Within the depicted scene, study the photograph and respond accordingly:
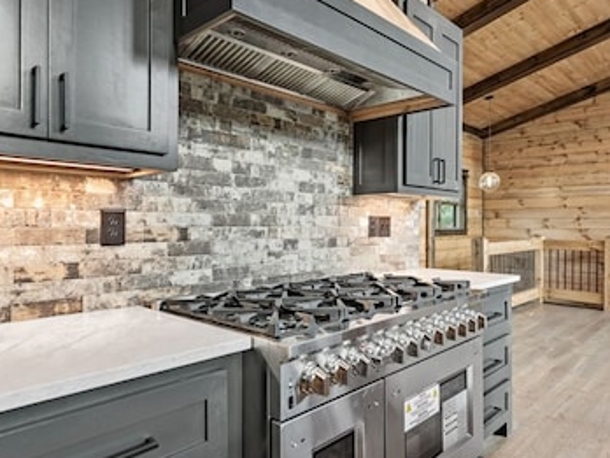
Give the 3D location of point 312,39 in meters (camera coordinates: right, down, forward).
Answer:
(0.02, -0.61, 1.56)

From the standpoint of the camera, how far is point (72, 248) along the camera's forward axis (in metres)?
1.62

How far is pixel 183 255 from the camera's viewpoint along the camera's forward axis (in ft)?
6.29

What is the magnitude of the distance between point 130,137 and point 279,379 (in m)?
0.82

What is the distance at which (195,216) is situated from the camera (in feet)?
6.42

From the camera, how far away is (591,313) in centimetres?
636

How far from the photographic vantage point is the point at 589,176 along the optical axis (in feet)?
25.7

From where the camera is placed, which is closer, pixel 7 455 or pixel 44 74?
pixel 7 455

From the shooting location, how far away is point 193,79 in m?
1.97

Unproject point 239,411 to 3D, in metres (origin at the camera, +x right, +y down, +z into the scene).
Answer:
(-0.18, 0.50, 1.30)

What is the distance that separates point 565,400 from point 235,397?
2.99m

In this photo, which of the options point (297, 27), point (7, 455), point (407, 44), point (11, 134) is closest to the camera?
point (7, 455)

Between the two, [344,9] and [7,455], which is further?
[344,9]

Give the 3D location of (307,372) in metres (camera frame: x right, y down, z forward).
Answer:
(0.01, 0.40, 1.31)

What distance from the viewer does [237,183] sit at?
2.12 meters

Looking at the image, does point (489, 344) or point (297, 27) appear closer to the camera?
point (297, 27)

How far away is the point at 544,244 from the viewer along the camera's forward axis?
7.02m

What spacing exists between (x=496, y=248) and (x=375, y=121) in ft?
13.9

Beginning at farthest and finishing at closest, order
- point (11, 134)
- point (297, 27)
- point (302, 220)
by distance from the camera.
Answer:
point (302, 220)
point (297, 27)
point (11, 134)

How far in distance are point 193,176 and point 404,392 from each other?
1.16 meters

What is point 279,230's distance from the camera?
2314 mm

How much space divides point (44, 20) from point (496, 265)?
7323 millimetres

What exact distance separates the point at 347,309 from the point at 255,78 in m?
1.05
